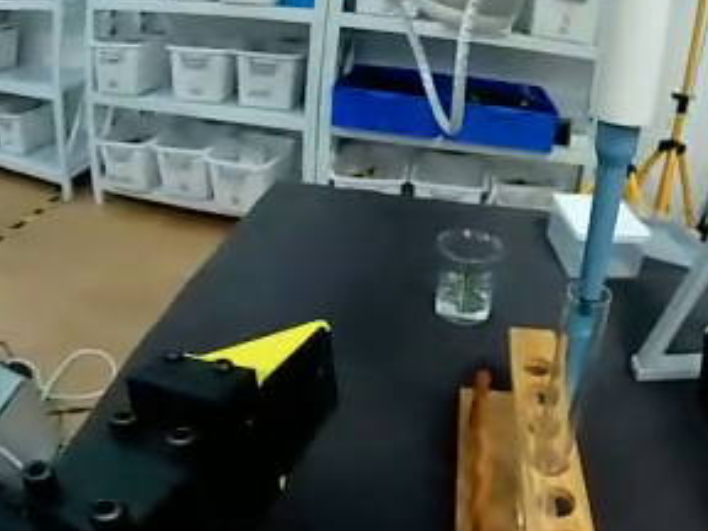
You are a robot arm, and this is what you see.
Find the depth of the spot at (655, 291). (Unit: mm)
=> 573 millimeters
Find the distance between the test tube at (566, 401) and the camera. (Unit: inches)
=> 9.5 inches
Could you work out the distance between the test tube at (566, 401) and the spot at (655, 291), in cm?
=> 42.7 centimeters
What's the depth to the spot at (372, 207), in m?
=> 0.783 meters
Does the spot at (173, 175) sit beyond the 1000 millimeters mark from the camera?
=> yes
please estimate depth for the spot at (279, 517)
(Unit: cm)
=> 33.5 centimeters
